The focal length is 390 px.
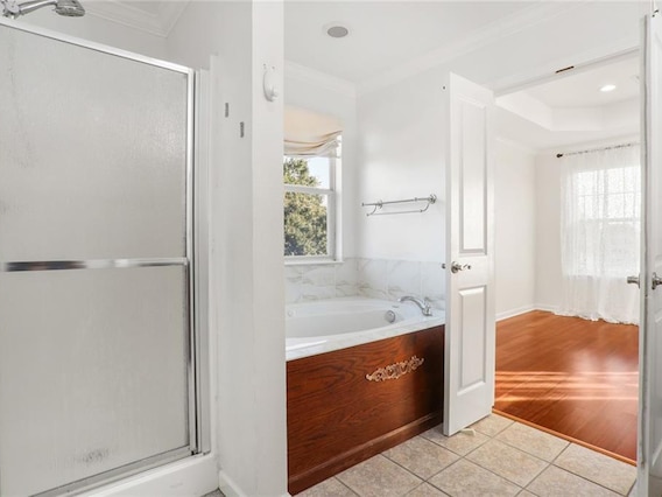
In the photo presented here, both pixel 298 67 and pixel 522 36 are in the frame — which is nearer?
pixel 522 36

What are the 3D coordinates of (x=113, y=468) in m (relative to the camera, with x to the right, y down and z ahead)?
(-0.90, 0.91, 1.58)

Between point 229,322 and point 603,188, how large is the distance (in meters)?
5.37

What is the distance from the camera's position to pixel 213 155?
5.86ft

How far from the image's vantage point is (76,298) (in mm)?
1492

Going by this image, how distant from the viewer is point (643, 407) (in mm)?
1499

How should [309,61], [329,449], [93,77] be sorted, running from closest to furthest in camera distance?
[93,77], [329,449], [309,61]

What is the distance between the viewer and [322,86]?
3.32 metres

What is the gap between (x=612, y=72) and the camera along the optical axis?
360 centimetres

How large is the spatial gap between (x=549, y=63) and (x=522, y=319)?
3841 millimetres

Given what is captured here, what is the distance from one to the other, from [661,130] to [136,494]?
2638 mm

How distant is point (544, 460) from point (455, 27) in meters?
2.64

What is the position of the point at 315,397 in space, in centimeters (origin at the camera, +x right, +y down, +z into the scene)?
(-8, 70, 182)

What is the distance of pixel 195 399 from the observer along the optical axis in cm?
177

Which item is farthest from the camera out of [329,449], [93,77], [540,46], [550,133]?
[550,133]

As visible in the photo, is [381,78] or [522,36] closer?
[522,36]

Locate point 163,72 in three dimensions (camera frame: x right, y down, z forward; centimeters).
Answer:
(-73, -76, 167)

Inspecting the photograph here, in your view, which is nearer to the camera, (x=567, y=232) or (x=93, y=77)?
(x=93, y=77)

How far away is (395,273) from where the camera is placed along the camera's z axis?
3255 mm

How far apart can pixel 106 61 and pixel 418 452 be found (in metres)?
2.39

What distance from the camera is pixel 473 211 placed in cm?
239

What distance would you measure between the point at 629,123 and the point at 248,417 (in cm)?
518

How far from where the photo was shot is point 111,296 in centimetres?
157
